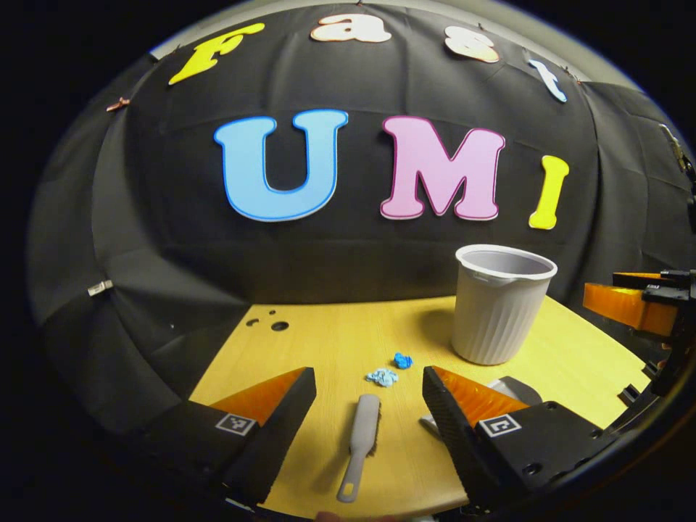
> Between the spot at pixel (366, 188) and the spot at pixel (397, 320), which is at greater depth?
the spot at pixel (397, 320)
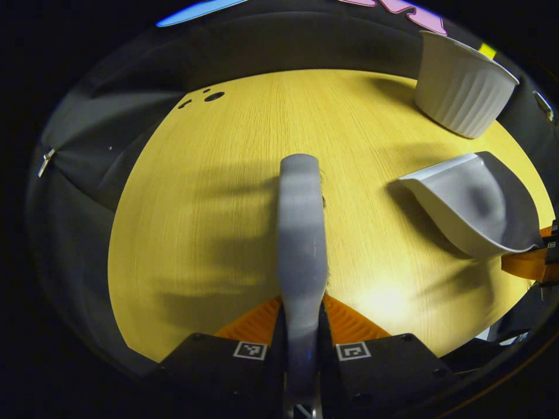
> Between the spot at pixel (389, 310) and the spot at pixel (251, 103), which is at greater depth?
the spot at pixel (251, 103)
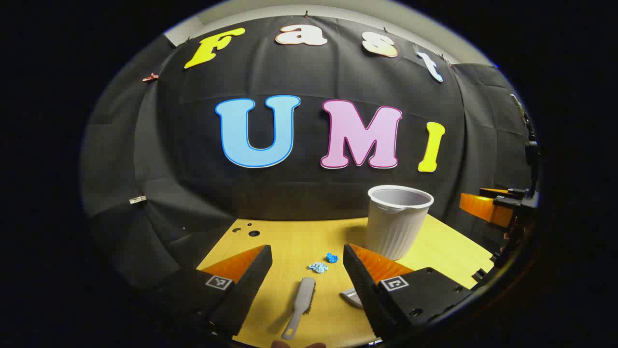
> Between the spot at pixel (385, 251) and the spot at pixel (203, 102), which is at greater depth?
the spot at pixel (203, 102)
